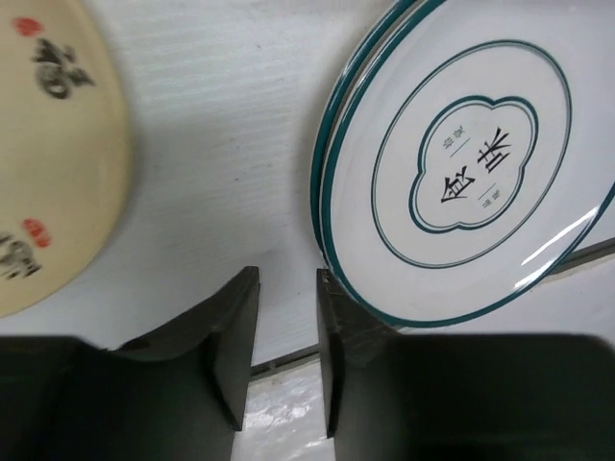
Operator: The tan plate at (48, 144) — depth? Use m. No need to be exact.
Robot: 0.13 m
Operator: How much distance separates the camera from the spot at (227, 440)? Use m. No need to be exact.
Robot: 0.09 m
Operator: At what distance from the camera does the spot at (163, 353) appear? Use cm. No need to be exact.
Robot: 6 cm
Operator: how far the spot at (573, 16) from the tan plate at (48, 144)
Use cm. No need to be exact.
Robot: 22 cm
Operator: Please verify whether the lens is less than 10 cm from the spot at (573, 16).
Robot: No
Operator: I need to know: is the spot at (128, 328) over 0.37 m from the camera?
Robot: No
